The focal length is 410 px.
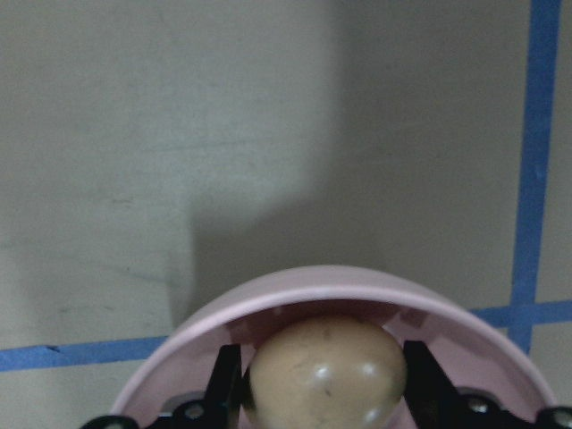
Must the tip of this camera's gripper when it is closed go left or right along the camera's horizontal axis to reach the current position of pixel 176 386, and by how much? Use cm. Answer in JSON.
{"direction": "left", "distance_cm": 5.1}

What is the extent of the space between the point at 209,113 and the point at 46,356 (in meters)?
0.121

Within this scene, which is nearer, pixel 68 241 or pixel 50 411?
pixel 68 241

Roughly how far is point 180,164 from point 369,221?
2.80 inches

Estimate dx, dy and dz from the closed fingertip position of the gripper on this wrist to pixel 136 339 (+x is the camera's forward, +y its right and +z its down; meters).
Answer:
(0.006, -0.074, -0.008)

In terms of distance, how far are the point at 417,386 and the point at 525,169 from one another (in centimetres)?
8.5

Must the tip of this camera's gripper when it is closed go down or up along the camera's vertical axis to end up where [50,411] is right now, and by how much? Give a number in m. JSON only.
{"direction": "down", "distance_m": 0.027}

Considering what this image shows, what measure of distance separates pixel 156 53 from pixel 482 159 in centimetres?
11.7

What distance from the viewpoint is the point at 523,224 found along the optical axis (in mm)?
154

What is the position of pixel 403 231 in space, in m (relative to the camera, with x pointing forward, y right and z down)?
(0.153, 0.042, 0.007)

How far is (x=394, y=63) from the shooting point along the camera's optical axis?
137 mm

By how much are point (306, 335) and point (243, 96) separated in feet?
0.277

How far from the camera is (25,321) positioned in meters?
0.164

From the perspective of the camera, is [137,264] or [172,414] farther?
[137,264]

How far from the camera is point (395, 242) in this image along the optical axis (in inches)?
6.08

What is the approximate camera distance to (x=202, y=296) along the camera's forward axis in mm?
160

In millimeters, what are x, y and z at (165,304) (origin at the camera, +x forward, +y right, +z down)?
(161, -48, 35)

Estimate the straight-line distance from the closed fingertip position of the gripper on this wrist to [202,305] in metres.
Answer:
0.051

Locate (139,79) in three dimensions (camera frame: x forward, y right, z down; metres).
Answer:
(0.137, -0.050, -0.045)

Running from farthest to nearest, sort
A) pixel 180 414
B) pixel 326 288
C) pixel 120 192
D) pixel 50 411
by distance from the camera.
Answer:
pixel 50 411
pixel 120 192
pixel 326 288
pixel 180 414

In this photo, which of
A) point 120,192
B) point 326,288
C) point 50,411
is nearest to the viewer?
point 326,288

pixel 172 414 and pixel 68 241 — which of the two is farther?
pixel 68 241

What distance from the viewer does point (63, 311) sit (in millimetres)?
163

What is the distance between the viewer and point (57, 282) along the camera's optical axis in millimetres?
159

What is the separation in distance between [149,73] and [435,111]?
0.097 m

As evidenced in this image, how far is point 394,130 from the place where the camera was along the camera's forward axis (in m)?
0.143

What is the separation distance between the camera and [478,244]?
0.511ft
